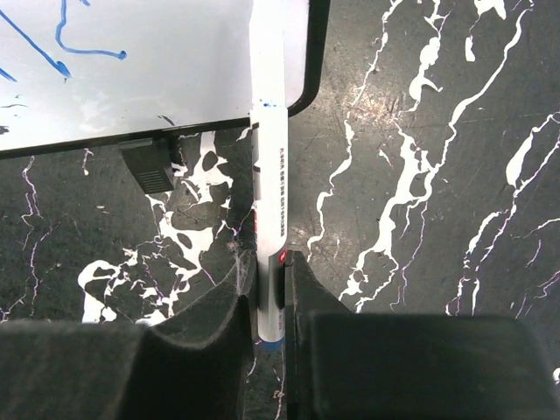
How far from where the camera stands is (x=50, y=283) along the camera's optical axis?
196 mm

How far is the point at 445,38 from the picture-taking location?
0.174 meters

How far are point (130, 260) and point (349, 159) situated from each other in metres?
0.122

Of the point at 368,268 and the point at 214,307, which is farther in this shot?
the point at 368,268

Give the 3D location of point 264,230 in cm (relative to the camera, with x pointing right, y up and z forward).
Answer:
(-0.5, -0.6, 11.7)

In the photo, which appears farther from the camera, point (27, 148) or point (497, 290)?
point (497, 290)

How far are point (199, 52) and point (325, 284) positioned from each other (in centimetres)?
13.7

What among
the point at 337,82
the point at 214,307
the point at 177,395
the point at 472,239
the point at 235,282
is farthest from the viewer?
the point at 472,239

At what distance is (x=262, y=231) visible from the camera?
0.117 metres

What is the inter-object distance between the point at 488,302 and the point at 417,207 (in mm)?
78

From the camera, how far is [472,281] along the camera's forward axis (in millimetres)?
212

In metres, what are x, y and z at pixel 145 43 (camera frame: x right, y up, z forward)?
(-0.037, 0.046, 0.106)

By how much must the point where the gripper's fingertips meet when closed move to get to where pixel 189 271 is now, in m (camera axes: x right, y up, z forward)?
(-0.045, -0.013, 0.050)

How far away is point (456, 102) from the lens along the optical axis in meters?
0.183

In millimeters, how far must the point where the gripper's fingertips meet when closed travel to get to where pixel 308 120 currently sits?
72

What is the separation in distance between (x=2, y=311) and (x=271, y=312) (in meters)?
0.169

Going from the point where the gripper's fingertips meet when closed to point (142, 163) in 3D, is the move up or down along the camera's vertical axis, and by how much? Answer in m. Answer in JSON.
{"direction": "up", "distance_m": 0.037}

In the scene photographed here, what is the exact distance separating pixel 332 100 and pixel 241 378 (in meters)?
0.141

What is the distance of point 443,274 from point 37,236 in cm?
21.4

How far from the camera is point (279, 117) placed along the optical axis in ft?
0.328

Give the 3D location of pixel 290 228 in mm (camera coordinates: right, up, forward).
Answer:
(6, -10, 196)

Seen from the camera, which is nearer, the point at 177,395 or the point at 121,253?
the point at 177,395

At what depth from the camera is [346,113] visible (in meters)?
0.181

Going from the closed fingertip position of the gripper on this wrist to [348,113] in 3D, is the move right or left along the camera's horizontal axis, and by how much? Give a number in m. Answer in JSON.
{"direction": "right", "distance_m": 0.036}

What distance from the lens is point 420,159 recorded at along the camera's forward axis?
19.0 cm

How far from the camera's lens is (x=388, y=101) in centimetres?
18.1

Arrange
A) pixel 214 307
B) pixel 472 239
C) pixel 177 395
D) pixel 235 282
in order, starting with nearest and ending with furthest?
pixel 177 395
pixel 214 307
pixel 235 282
pixel 472 239
